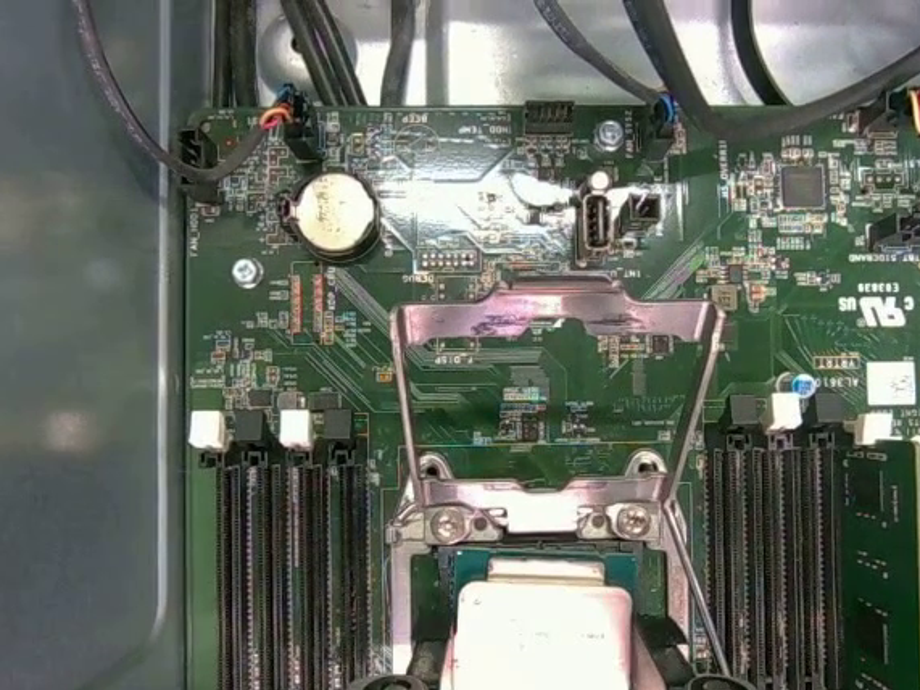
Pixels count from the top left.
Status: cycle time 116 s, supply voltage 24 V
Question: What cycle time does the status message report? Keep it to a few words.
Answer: 116 seconds

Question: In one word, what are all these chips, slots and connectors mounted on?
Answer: Motherboard

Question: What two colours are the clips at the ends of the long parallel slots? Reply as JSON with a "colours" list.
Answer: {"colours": ["black", "white"]}

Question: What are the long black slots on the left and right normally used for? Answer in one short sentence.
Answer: They normally hold memory modules for the computer.

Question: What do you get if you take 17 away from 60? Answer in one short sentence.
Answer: Taking 17 away from 60 leaves 43.

Question: Report the depth value at the cpu at (534, 661). Round it.
Answer: Roughly 15 cm from the viewpoint.

